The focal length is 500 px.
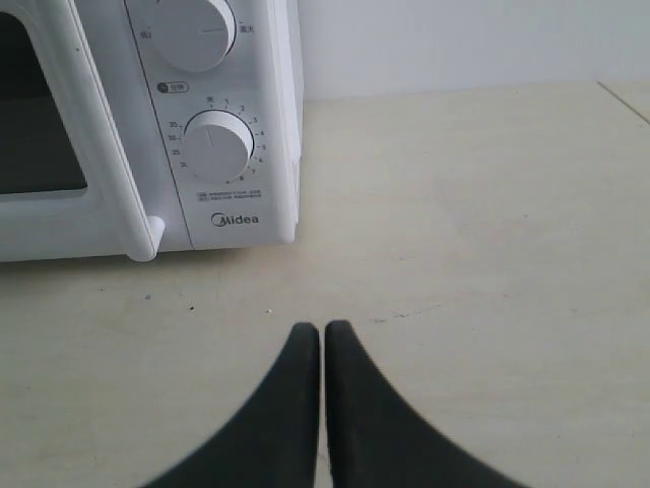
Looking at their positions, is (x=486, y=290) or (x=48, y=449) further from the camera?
(x=486, y=290)

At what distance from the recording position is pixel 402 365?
1.053 ft

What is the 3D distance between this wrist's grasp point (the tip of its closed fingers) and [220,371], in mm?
227

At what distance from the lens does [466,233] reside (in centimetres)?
43.1

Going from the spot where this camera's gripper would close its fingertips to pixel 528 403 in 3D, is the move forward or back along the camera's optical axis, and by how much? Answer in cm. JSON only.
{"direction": "forward", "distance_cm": 17.5}

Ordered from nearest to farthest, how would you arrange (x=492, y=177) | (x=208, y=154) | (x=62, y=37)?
(x=62, y=37) < (x=208, y=154) < (x=492, y=177)

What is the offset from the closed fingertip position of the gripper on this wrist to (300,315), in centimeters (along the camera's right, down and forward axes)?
(-1.6, 3.6, 24.3)

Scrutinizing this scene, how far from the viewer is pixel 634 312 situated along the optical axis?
0.347 metres

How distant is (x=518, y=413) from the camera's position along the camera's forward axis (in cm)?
29.0

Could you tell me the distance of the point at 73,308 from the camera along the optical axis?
1.258 ft

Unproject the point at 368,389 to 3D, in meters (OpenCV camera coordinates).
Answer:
(0.008, 0.028, 0.084)

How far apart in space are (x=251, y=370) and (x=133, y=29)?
221 mm

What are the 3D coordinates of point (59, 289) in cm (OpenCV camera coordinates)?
(-21.0, 5.4, 40.3)

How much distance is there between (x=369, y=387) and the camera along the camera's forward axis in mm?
85

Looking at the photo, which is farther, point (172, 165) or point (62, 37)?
point (172, 165)

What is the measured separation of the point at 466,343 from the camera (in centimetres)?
33.3

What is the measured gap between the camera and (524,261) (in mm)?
396

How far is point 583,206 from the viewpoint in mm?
451

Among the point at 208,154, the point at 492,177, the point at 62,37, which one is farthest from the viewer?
the point at 492,177

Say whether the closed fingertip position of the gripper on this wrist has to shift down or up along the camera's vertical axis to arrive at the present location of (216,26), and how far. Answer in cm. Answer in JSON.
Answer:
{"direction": "up", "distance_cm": 14.0}

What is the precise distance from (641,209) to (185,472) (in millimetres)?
484

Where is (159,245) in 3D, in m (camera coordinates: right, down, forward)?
(-0.129, 0.019, 0.397)

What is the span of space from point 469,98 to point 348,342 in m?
0.623

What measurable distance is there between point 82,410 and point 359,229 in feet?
0.817

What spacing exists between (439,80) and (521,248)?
13.45 inches

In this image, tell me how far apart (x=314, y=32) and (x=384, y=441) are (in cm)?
63.0
